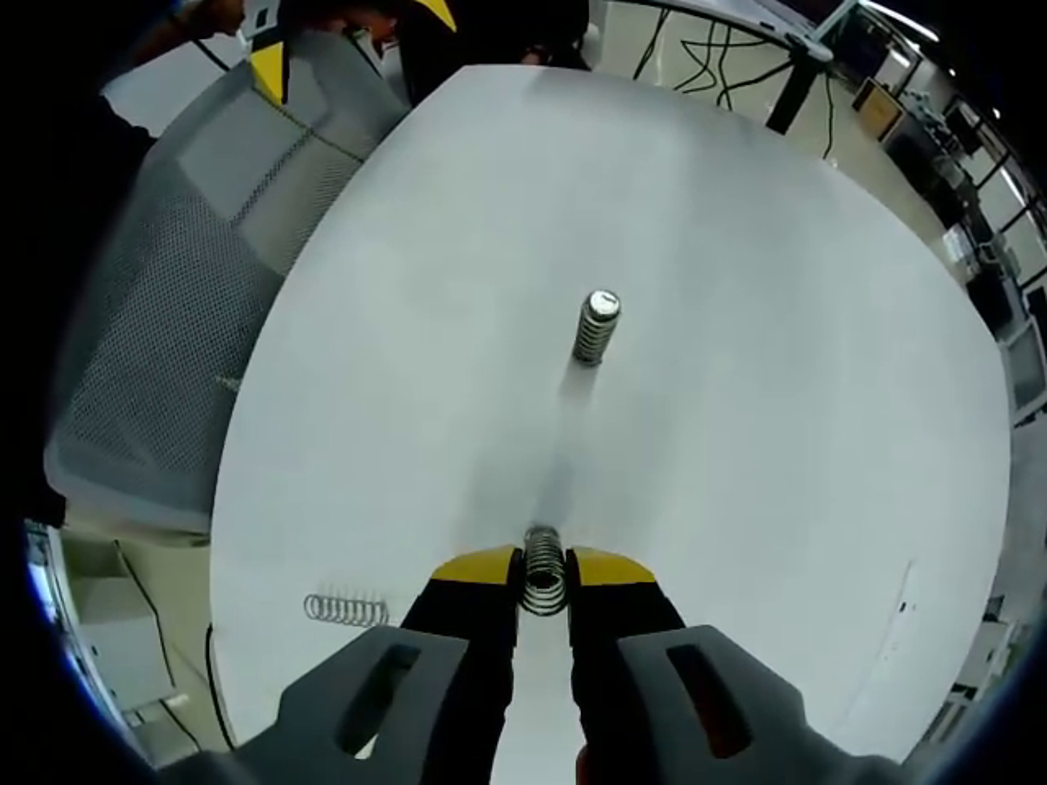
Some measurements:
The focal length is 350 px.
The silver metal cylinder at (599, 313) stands 5.8 cm high.
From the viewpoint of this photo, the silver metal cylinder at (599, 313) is 12.5 cm away.
